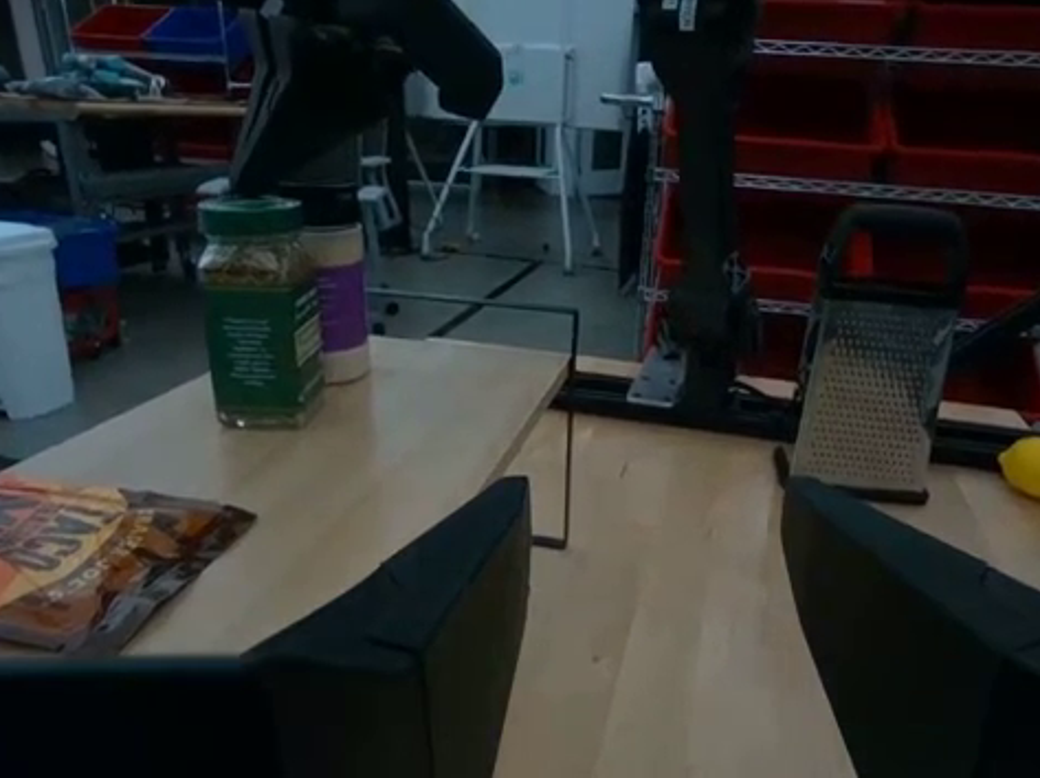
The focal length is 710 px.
grip width for the green-lidded jar: 5.1 cm
est. length of the green-lidded jar: 11.1 cm
